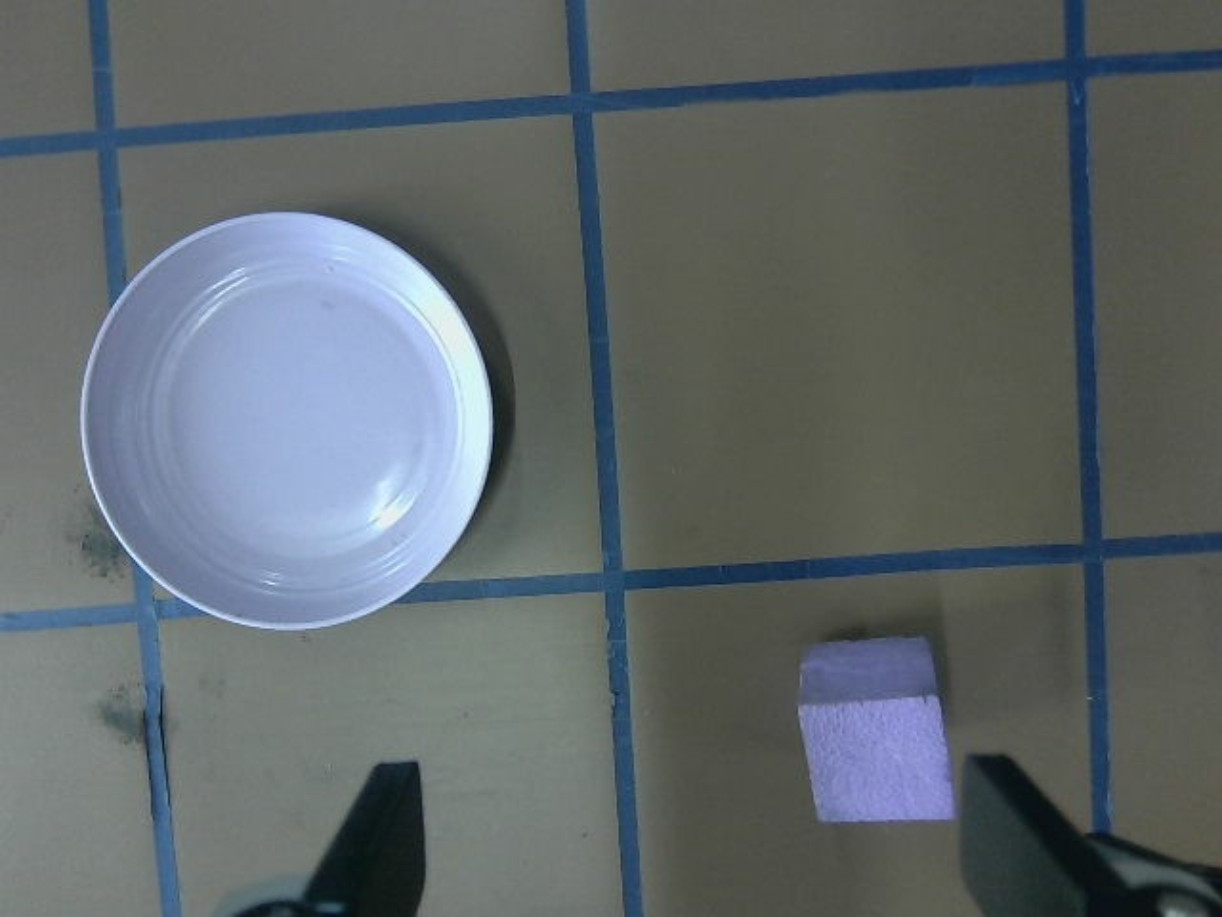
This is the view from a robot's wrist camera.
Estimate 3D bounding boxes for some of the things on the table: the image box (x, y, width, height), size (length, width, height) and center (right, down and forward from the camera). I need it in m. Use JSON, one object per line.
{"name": "white plate", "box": [80, 214, 413, 415], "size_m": [0.193, 0.191, 0.024], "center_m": [-0.156, -0.017, 0.435]}

